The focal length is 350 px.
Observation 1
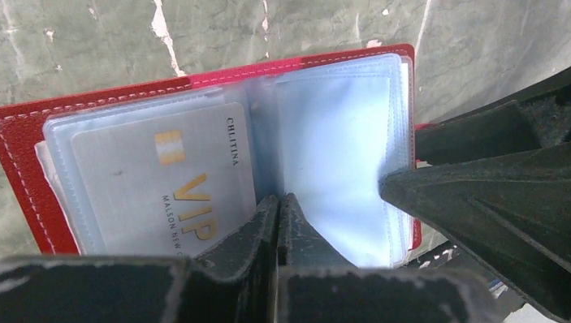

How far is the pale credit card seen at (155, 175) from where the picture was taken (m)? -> 0.118 m
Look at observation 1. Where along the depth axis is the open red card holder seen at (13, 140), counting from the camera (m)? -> 0.105 m
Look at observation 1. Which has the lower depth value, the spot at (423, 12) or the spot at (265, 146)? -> The spot at (265, 146)
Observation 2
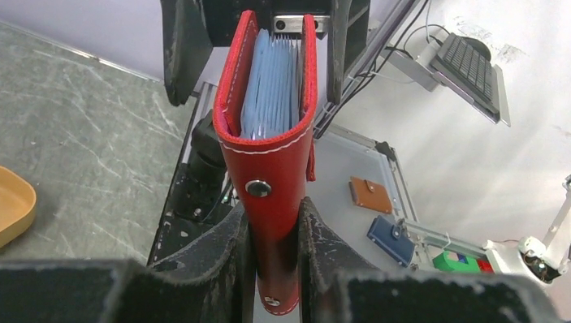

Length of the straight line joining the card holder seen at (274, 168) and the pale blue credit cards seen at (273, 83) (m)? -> 0.027 m
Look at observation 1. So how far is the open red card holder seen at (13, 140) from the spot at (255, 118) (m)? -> 0.075 m
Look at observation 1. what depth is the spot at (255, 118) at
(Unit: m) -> 0.130 m
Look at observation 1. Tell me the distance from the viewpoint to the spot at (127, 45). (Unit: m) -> 0.112 m
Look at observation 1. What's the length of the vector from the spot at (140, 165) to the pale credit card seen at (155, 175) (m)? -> 0.006 m
